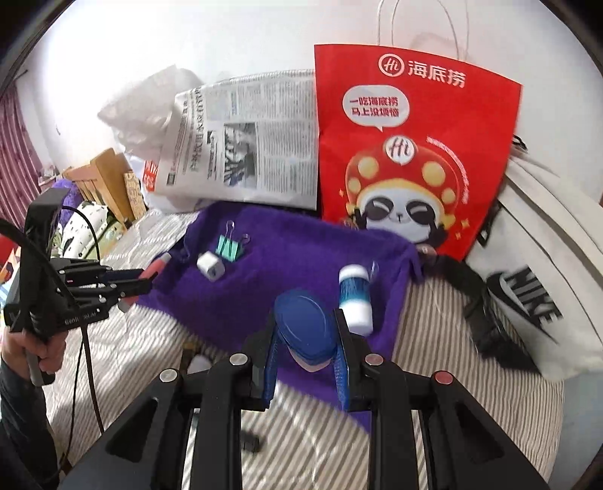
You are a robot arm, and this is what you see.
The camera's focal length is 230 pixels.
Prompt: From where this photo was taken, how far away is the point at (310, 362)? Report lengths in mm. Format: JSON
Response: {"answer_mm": 94}

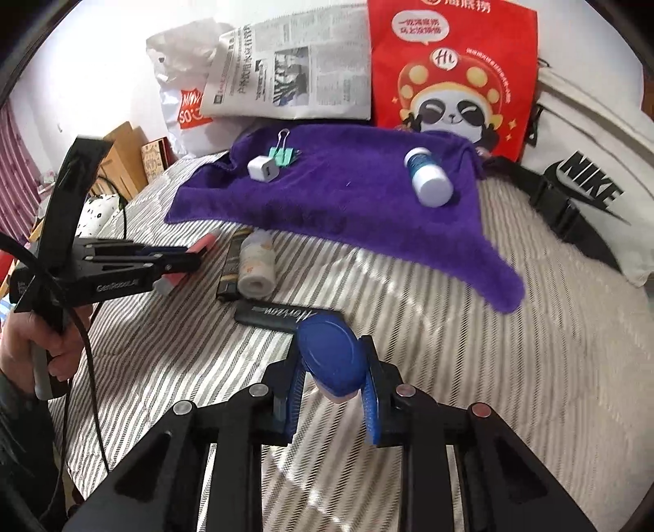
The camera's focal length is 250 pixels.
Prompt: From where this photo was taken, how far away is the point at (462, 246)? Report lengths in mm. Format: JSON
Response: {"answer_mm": 161}

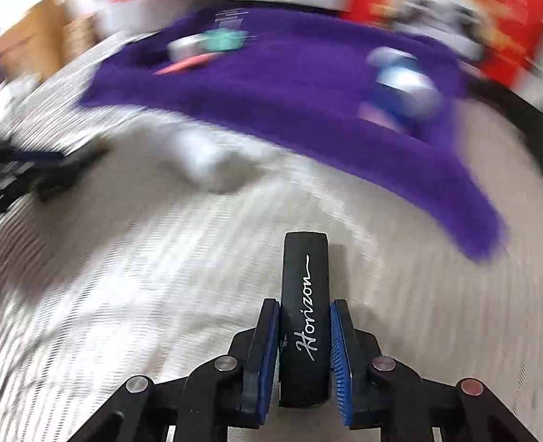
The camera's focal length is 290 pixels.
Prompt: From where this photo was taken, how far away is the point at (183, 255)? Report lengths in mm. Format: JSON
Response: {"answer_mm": 153}

